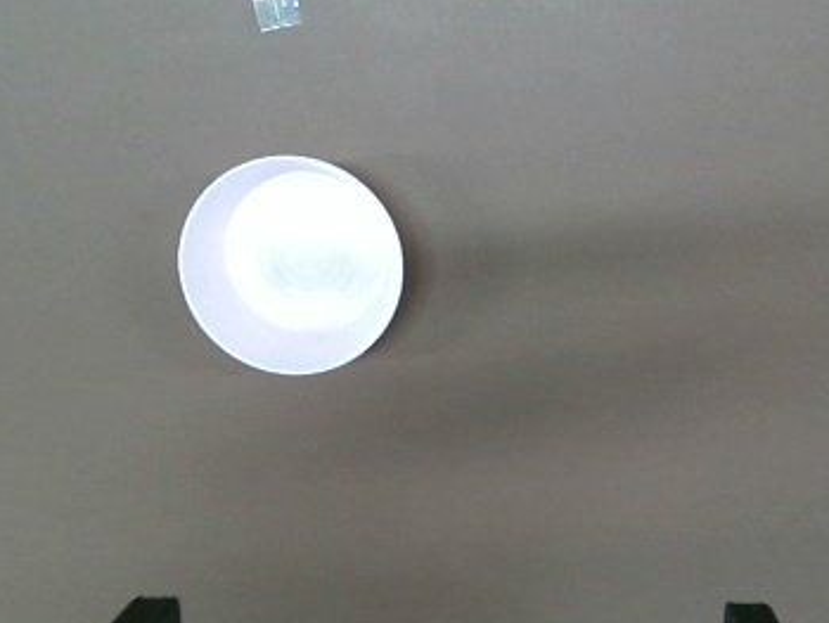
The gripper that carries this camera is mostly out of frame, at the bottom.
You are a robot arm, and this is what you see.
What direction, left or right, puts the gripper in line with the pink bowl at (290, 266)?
left
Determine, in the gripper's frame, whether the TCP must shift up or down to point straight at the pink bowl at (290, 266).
up
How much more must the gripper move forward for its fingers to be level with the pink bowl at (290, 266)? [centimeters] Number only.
36.6
